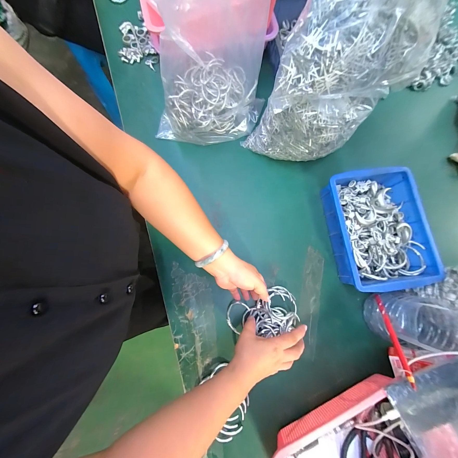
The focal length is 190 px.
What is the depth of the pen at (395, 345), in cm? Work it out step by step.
Edges: (375, 294), (414, 388)
Physical size across the view ≈ 18.5 cm
Size in the image = sqrt((414 - 375)^2 + (388 - 294)^2) = 102 px
Distance = focal length * physical size / size in the image = 190 * 18.5 / 102 = 34.5 cm
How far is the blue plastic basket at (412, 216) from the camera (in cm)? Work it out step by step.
Edges: (364, 169), (393, 291)
Physical size across the view ≈ 27.2 cm
Size in the image = sqrt((393 - 364)^2 + (291 - 169)^2) = 125 px
Distance = focal length * physical size / size in the image = 190 * 27.2 / 125 = 41.3 cm
